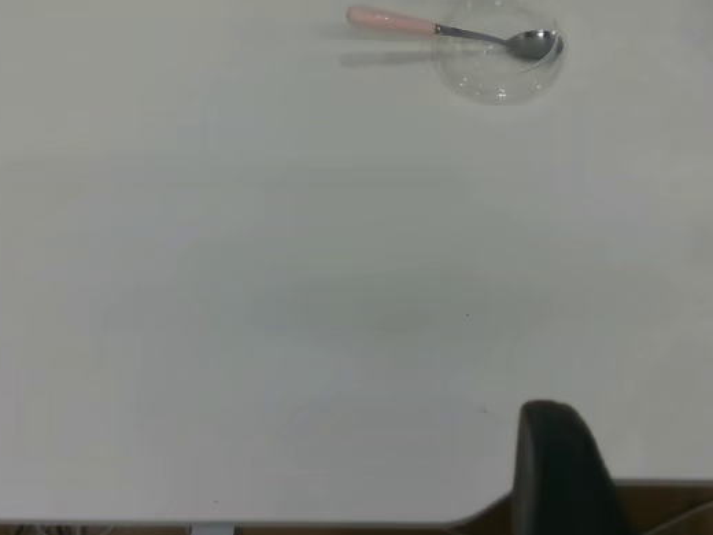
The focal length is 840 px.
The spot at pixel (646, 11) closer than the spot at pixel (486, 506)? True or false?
false
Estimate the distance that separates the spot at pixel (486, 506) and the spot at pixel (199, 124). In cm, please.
30.6 cm
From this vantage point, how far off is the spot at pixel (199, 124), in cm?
56.4 cm
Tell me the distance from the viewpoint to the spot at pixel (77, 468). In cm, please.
46.8 cm
